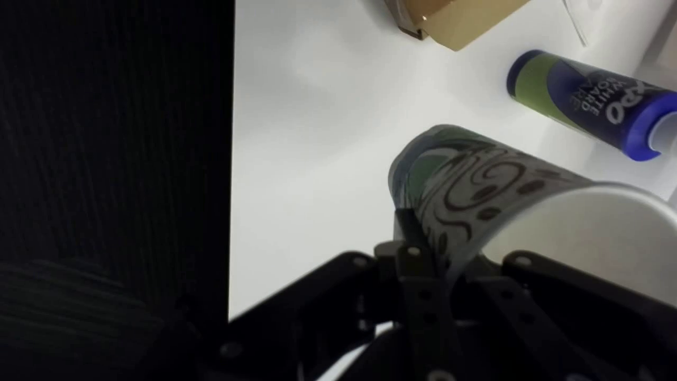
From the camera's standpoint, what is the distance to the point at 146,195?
114.3 centimetres

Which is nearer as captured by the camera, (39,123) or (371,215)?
(371,215)

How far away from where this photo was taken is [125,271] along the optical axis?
1253mm

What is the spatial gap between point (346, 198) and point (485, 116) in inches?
6.52

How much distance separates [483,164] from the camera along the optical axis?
145 mm

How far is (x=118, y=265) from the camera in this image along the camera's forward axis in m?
1.236

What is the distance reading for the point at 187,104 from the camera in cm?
103.9

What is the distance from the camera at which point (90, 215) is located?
44.51 inches

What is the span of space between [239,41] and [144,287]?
1.231 meters

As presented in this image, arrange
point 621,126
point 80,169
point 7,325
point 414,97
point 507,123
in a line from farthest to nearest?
point 7,325 → point 80,169 → point 507,123 → point 414,97 → point 621,126

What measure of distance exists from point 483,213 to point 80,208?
1272 millimetres

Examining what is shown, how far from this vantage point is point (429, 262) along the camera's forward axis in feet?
0.402

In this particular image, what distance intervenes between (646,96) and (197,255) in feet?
4.136

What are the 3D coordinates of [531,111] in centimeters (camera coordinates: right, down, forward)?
(19.9, -8.5, 40.9)

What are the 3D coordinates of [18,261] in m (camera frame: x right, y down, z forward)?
(-0.951, 0.204, 1.143)

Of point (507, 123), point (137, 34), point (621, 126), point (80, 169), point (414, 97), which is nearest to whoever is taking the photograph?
point (621, 126)

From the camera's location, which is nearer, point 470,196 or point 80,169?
point 470,196

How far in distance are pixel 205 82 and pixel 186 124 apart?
5.16 inches

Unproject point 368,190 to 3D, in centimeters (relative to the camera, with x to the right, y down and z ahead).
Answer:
(2.9, -0.2, 41.0)

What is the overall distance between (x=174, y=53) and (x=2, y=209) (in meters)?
0.648

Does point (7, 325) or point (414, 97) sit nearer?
point (414, 97)

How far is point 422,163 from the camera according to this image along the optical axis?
17.6cm

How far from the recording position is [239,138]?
1.139 ft
